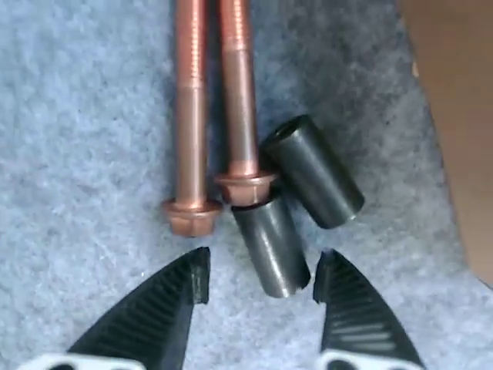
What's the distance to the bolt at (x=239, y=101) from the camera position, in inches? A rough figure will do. 4 inches
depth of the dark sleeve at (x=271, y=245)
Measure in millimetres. 109 millimetres
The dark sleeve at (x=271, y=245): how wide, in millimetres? 17 millimetres
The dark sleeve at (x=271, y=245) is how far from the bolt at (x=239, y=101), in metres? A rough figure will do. 0.05 metres
